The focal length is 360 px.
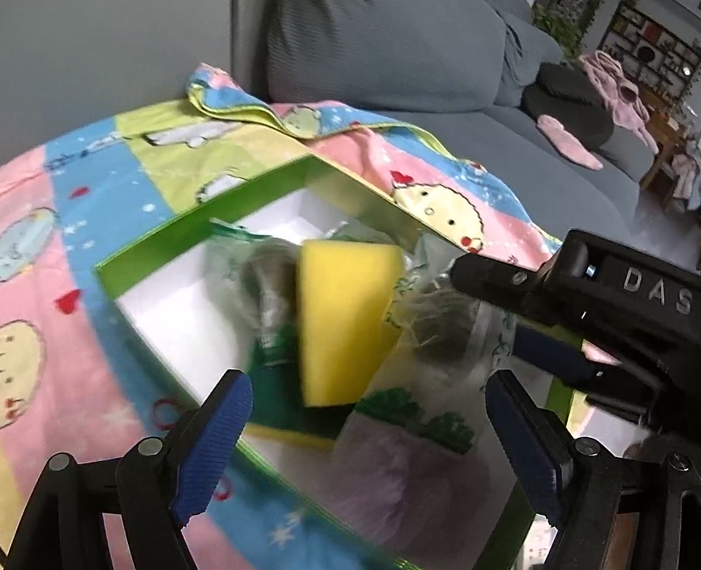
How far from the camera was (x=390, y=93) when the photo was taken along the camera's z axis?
59.0 centimetres

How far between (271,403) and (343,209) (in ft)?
0.572

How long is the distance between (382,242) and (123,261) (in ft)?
0.619

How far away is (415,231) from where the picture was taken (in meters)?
0.265

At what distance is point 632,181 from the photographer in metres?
0.993

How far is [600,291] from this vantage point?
0.074 metres

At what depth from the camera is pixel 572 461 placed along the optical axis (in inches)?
2.45

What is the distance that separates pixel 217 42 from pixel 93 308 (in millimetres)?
504

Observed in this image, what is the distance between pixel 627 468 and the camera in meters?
0.059

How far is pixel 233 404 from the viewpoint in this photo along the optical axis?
3.81 inches

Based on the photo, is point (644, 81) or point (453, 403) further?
point (644, 81)

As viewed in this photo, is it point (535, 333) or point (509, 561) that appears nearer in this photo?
point (509, 561)

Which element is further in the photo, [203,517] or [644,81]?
[644,81]

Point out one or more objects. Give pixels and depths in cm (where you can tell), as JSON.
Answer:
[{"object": "yellow sponge", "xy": [342, 323], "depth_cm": 18.3}, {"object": "grey sofa", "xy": [373, 34], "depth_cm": 47.6}, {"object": "purple mesh bag", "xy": [402, 461]}, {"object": "sheet", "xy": [16, 288]}]

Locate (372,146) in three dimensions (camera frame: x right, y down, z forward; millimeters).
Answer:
(29, -191, 465)

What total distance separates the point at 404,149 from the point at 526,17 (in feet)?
4.189

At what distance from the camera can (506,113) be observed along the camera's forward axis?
95.3 centimetres

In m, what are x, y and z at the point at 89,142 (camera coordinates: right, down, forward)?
(-0.368, -0.195, 0.366)
